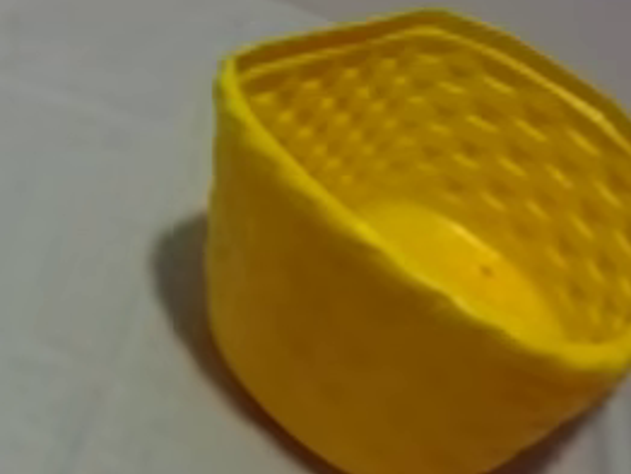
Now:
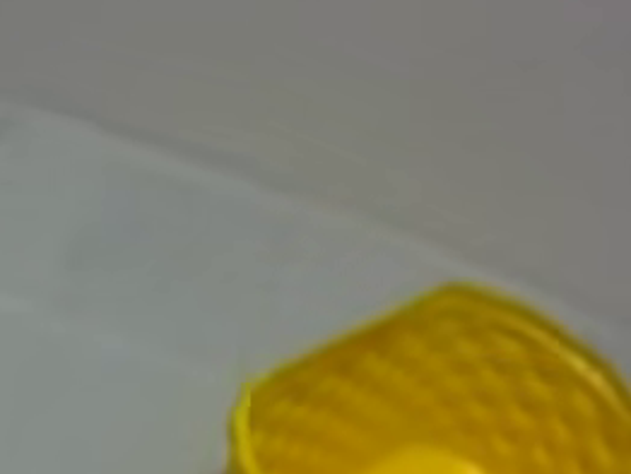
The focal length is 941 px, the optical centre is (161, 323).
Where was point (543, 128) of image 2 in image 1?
out of view
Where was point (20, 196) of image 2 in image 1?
out of view
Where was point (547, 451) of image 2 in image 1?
[544, 202]
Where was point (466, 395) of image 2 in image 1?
[451, 143]
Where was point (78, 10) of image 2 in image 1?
out of view
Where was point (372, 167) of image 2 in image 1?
out of view
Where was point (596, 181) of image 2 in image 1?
out of view
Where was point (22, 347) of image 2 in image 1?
out of view
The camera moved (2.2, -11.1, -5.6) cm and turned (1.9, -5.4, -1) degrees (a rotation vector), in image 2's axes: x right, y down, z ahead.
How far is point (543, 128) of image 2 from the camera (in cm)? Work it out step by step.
In image 1: out of view, so can't triangulate
Depth by eye: about 57.2 cm
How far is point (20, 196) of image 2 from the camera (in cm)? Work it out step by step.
In image 1: out of view, so can't triangulate
Depth by eye: about 59.7 cm
